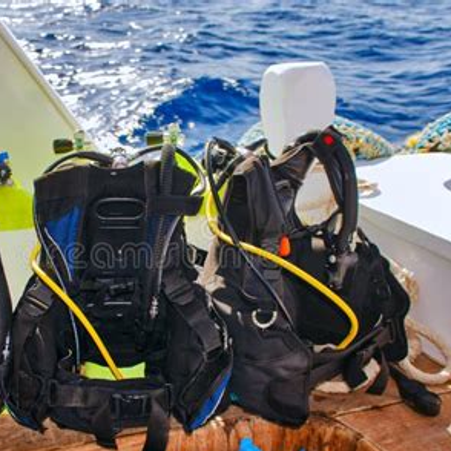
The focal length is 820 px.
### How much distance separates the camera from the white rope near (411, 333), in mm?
2131 mm.

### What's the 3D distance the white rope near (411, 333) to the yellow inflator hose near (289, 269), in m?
0.578 m.

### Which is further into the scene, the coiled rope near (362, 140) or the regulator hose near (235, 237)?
The coiled rope.

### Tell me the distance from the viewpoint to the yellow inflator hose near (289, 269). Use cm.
173.9 cm.

